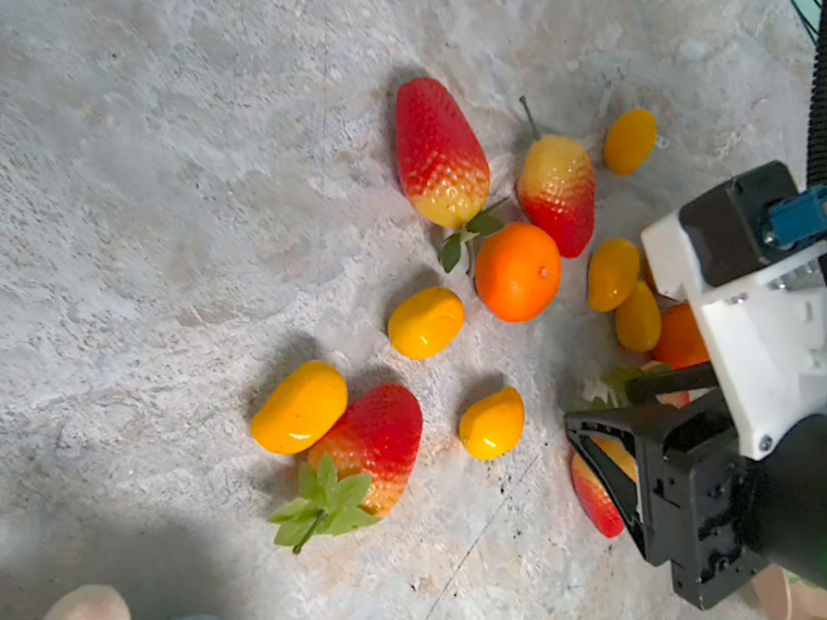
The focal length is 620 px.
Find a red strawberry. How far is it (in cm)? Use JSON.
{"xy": [445, 175], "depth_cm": 25.5}
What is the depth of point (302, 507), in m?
0.236
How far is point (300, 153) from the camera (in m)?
0.250
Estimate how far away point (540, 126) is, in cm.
33.0
